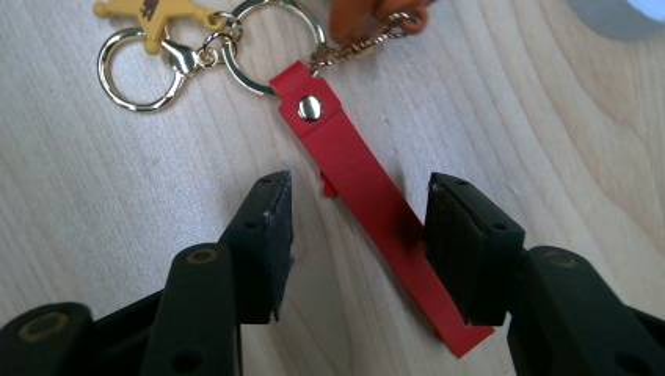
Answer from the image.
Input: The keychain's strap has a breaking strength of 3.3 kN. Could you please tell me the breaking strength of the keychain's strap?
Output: The strap's breaking strength is 3.3 kN.
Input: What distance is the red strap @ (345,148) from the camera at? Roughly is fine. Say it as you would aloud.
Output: ten centimetres
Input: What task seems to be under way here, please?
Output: Apparently grasping a keychain by its strap.
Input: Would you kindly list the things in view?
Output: Red strap, metal rings, clasp, chain, yellow star-like charm, orange-brown charm, part of a pale rounded object, black gripper jaws, wood-grain surface.
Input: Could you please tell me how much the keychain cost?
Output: Sorry, the photo can't tell me that.
